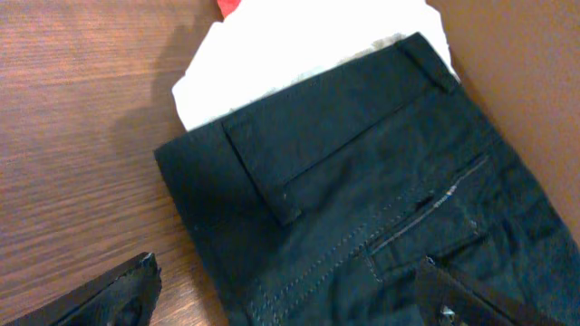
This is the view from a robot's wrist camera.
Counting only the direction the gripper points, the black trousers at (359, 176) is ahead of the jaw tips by 7.4 cm.
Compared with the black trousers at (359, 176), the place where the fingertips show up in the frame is lower.
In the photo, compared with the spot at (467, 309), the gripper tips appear higher.
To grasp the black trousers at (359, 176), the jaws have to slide right.
